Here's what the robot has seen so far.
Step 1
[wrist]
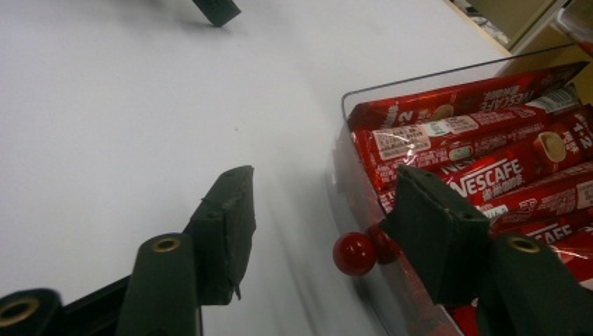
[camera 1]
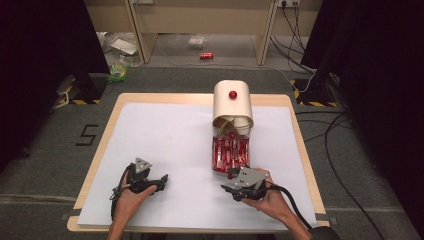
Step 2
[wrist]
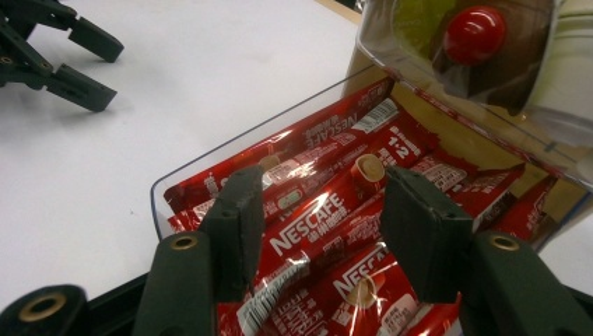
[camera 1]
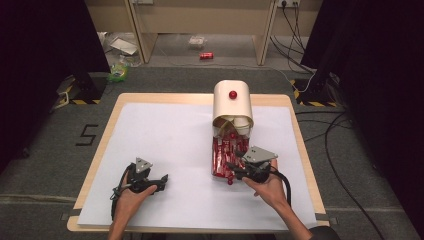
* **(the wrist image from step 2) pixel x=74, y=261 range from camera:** 16.7 cm
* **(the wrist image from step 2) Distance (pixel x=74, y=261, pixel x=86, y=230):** 1.9 cm
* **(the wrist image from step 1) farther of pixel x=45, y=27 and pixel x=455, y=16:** Pixel x=455, y=16
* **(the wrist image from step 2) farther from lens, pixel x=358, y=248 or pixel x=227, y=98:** Pixel x=227, y=98
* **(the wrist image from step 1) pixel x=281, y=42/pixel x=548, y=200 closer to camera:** Pixel x=548, y=200
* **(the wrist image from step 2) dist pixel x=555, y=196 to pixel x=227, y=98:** 24.5 cm
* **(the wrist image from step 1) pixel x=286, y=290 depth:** 13.1 cm
